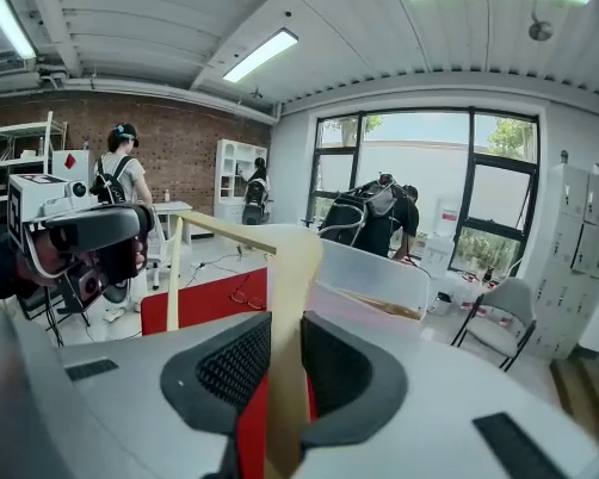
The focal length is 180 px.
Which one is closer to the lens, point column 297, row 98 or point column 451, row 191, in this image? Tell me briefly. Closer: point column 451, row 191
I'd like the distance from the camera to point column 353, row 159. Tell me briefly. It's 2.96 meters away.
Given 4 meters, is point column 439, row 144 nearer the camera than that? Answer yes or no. Yes.
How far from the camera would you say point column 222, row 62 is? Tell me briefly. Maybe 1.79 meters.
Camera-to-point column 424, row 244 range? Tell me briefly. The depth is 2.46 meters.
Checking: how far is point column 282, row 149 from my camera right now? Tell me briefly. Point column 282, row 149 sits about 3.76 meters away.
